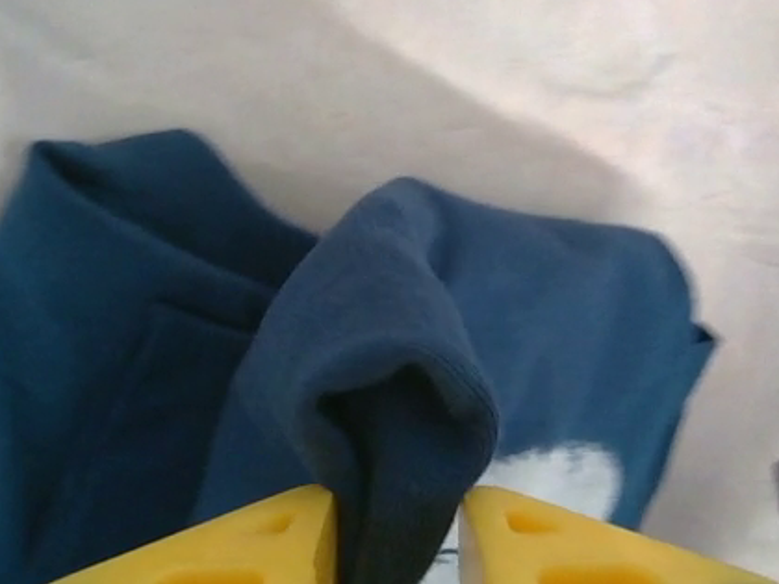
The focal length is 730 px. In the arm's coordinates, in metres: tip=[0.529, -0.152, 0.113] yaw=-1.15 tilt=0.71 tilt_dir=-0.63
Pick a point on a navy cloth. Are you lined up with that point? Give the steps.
Navy cloth: pixel (395, 358)
Going straight down, the gripper lands at: (399, 524)
Offset right in the picture ≈ 0.002 m
Offset up in the picture ≈ 0.021 m
Picture right, in the arm's axes = (cos(yaw), sin(yaw)) = (cos(-1.15), sin(-1.15)) = (0.408, -0.913)
Picture up, in the arm's axes = (-sin(yaw), cos(yaw)) = (0.913, 0.408)
Move = offset right × picture right + offset up × picture up = 0.002 × (0.408, -0.913) + 0.021 × (0.913, 0.408) = (0.020, 0.007) m
New position = tip + move = (0.529, -0.152) + (0.020, 0.007) = (0.549, -0.145) m
Distance to move = √(0.020² + 0.007²) = 0.021 m
Lined up (within 0.02 m)? 0.021 ≥ 0.02, so no
